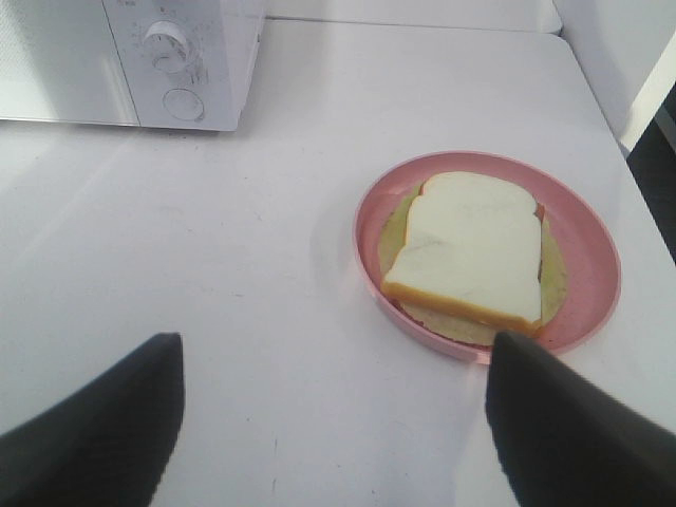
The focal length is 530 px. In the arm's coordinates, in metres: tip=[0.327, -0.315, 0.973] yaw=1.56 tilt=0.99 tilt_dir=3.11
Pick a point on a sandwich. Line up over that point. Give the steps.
Sandwich: pixel (475, 248)
Going straight down, the gripper lands: below the image
Error right in the image ≈ 0.116 m
Error up in the image ≈ 0.173 m
Image right, in the arm's axes = (cos(yaw), sin(yaw)) = (cos(1.56), sin(1.56)) = (0.011, 1.000)
Image up, in the arm's axes = (-sin(yaw), cos(yaw)) = (-1.000, 0.011)
Move = error right × image right + error up × image up = 0.116 × (0.011, 1.000) + 0.173 × (-1.000, 0.011) = (-0.172, 0.118) m
Goal = tip + move = (0.327, -0.315) + (-0.172, 0.118) = (0.155, -0.197) m
Distance to move = √((-0.172)² + 0.118²) = 0.209 m
Lined up to begin with (within 0.02 m)? 0.209 ≥ 0.02, so no
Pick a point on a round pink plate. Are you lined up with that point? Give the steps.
Round pink plate: pixel (599, 250)
Going straight down, the gripper lands: below the image
Error right in the image ≈ 0.225 m
Error up in the image ≈ 0.190 m
Image right, in the arm's axes = (cos(yaw), sin(yaw)) = (cos(1.56), sin(1.56)) = (0.011, 1.000)
Image up, in the arm's axes = (-sin(yaw), cos(yaw)) = (-1.000, 0.011)
Move = error right × image right + error up × image up = 0.225 × (0.011, 1.000) + 0.190 × (-1.000, 0.011) = (-0.188, 0.227) m
Goal = tip + move = (0.327, -0.315) + (-0.188, 0.227) = (0.139, -0.088) m
Distance to move = √((-0.188)² + 0.227²) = 0.295 m
Lined up (within 0.02 m)? 0.295 ≥ 0.02, so no
